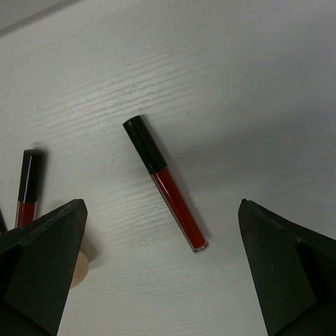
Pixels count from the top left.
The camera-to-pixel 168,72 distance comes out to 17.3 centimeters.
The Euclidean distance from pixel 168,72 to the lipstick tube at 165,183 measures 7.1 centimeters.
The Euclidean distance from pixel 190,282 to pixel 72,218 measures 12.3 centimeters.
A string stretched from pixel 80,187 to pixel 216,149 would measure 10.2 centimeters.
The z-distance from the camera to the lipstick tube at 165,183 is 18.3 centimeters.
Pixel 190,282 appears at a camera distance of 21.1 centimeters.
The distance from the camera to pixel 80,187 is 20.2 centimeters.
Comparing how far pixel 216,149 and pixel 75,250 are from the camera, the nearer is pixel 75,250.
